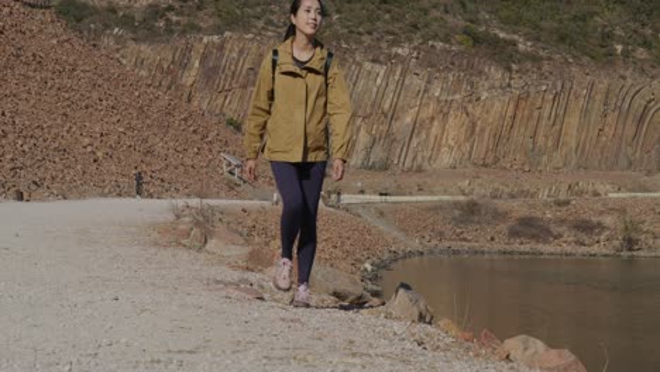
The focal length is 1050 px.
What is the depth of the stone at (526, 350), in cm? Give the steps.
Opposite edges: (502, 344), (549, 348)
Physical size ≈ 34.5 cm
Apparent size = √((549 - 502)² + (348 - 344)²) = 47 px
Depth = focal length × physical size / apparent size = 1050 × 34.5 / 47 = 770.7 cm
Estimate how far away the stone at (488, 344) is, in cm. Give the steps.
Opposite edges: (479, 332), (504, 359)
Physical size ≈ 26.4 cm
Apparent size = √((504 - 479)² + (359 - 332)²) = 37 px
Depth = focal length × physical size / apparent size = 1050 × 26.4 / 37 = 749.2 cm
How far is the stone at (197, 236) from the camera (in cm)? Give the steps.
Opposite edges: (197, 227), (197, 249)
Physical size ≈ 28.6 cm
Apparent size = 249 - 227 = 22 px
Depth = focal length × physical size / apparent size = 1050 × 28.6 / 22 = 1365.0 cm
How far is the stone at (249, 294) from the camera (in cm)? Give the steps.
Opposite edges: (231, 287), (265, 300)
Physical size ≈ 30.4 cm
Apparent size = √((265 - 231)² + (300 - 287)²) = 36 px
Depth = focal length × physical size / apparent size = 1050 × 30.4 / 36 = 886.7 cm
